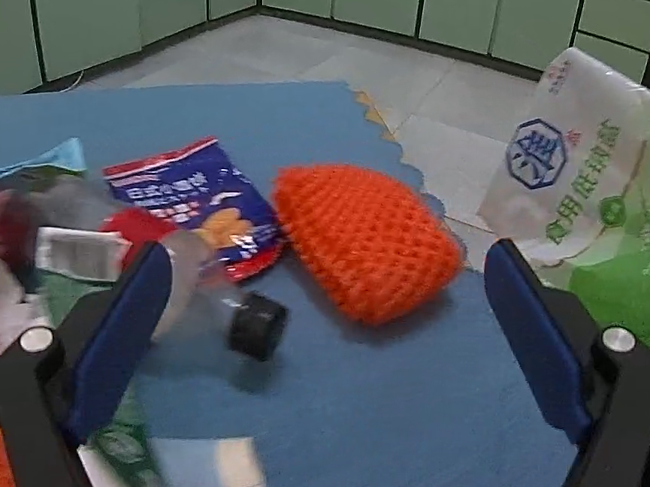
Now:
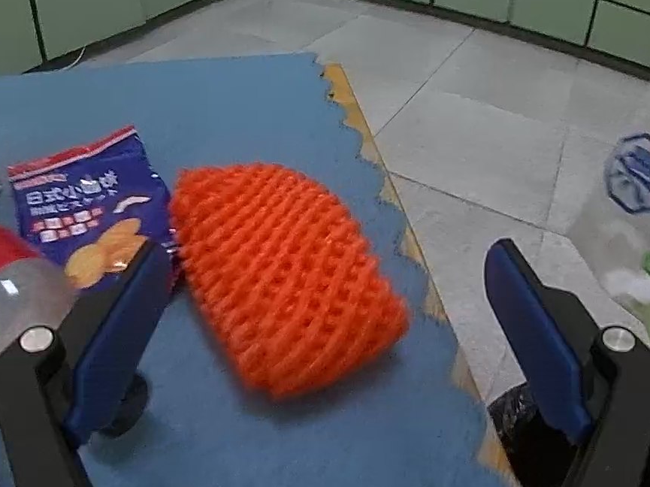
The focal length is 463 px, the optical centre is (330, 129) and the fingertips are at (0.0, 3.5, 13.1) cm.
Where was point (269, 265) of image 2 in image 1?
[361, 229]
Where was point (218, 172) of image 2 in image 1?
[306, 169]
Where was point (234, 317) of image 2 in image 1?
[342, 266]
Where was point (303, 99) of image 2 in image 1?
[344, 118]
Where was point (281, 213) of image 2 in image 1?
[362, 194]
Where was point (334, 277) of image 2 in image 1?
[409, 232]
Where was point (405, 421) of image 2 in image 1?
[466, 339]
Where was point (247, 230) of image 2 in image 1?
[339, 207]
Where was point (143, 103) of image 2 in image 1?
[202, 120]
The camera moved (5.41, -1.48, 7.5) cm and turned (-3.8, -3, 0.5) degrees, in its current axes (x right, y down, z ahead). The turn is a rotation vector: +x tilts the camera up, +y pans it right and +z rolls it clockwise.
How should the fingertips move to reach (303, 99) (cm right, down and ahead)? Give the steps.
Same point in image 1: (344, 118)
Lens distortion: small
Without the rotation = (344, 118) rotated by (3.8, 3, -0.5) degrees = (368, 87)
Parallax in x = 368 - 303 = 65 px
Pixels from centre = 368 - 330 = 38 px
Depth = (focal length * move right - pixels from centre * move ahead) / parallax = (463 * 5.41 - 38 * 7.5) / 65 = (2504.83 - 285) / 65 = 2219.83 / 65 = 34.2 cm
Right of the camera = (x - centre x) * depth / focal length = (303 - 330) * 34.2 / 463 = -2.0 cm
Down from the camera = (y - centre y) * depth / focal length = (99 - 129) * 34.2 / 463 = -2.2 cm
Offset = (right, down, depth) - fingertips = (-2.0, -2.2, 34.2) - (0.0, 3.5, 13.1) = (-2.0, -5.7, 21.1) cm
Between the fingers? no
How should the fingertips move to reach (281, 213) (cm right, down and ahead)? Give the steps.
Same point in image 1: (362, 194)
Lens distortion: small
Without the rotation = (362, 194) rotated by (3.8, 3, -0.5) degrees = (387, 163)
Parallax in x = 387 - 281 = 106 px
Pixels from centre = 387 - 330 = 57 px
Depth = (focal length * move right - pixels from centre * move ahead) / parallax = (463 * 5.41 - 57 * 7.5) / 106 = (2504.83 - 427.5) / 106 = 2077.33 / 106 = 19.6 cm
Right of the camera = (x - centre x) * depth / focal length = (281 - 330) * 19.6 / 463 = -2.1 cm
Down from the camera = (y - centre y) * depth / focal length = (213 - 129) * 19.6 / 463 = 3.6 cm
Offset = (right, down, depth) - fingertips = (-2.1, 3.6, 19.6) - (0.0, 3.5, 13.1) = (-2.1, 0.1, 6.5) cm
Between the fingers? no
